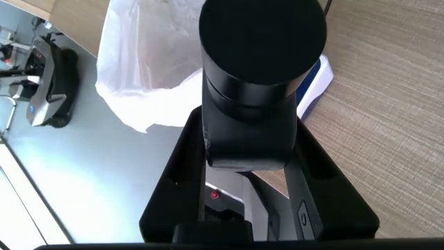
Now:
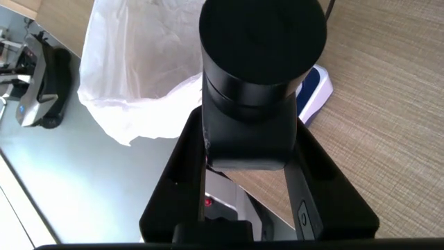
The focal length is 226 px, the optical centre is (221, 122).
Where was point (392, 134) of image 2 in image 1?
[388, 115]
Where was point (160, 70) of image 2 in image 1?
[171, 64]
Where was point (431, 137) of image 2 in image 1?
[424, 117]
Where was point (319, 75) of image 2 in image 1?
[320, 62]
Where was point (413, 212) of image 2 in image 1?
[408, 186]
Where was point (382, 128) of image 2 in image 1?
[379, 110]
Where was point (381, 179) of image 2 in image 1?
[379, 157]
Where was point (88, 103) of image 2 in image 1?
[106, 94]
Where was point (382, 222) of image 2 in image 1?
[380, 196]
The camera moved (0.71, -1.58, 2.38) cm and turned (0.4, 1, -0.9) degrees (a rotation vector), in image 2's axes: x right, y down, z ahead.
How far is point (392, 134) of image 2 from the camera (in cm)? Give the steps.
Same point in image 1: (388, 115)
Lens distortion: small
Corrected for the turn = (388, 115) rotated by (-0.4, -1, 0.9) degrees = (382, 119)
Disparity in y = 119 − 134 = -15 px
Pixels from centre = 119 − 122 = -3 px
Depth = (focal length × move down − pixels from centre × move ahead) / disparity = (226 × (-1.58) − (-3) × 2.38) / (-15) = (-357.08 − (-7.14)) / (-15) = -349.94 / (-15) = 23.3 cm
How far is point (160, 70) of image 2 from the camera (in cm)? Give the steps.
Same point in image 1: (171, 64)
Lens distortion: small
Corrected for the turn = (171, 64) rotated by (-0.4, -1, 0.9) degrees = (168, 65)
Disparity in x = 168 − 160 = 8 px, too small to triangulate
Estimated depth ≈ 37.1 cm
